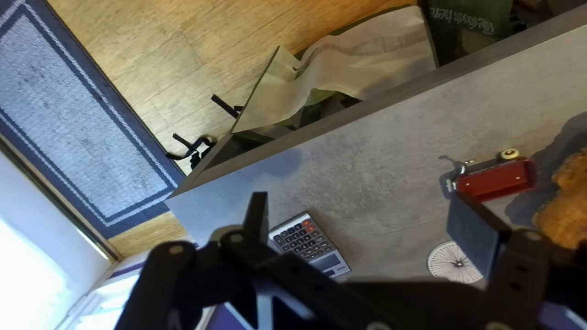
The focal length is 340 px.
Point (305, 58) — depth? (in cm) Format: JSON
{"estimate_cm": 114.2}
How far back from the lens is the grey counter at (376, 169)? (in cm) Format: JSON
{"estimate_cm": 54.9}
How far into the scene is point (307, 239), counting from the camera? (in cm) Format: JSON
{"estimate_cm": 63.8}
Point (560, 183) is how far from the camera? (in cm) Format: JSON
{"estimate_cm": 44.8}
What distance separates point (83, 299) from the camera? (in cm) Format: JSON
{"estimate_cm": 186.8}
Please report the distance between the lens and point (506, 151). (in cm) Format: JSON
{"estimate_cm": 49.1}
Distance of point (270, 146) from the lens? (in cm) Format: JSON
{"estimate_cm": 62.3}
